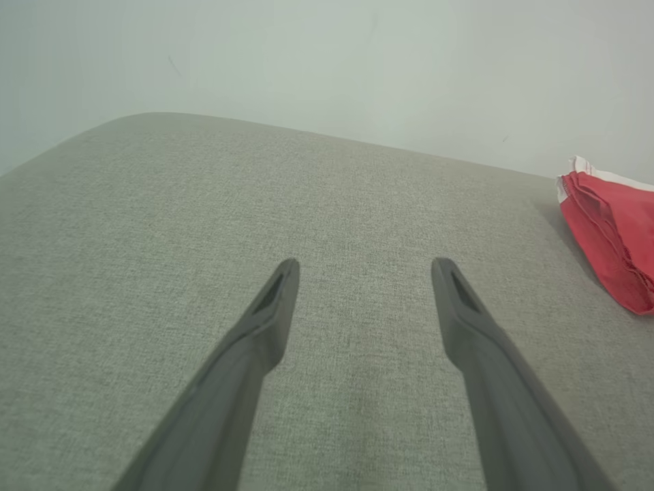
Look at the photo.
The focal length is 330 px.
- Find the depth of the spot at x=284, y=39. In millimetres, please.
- 544 millimetres
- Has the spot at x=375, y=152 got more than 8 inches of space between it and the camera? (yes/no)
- yes
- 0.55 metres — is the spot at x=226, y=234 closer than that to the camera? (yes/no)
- yes
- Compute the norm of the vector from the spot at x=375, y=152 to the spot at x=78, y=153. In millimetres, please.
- 308 millimetres
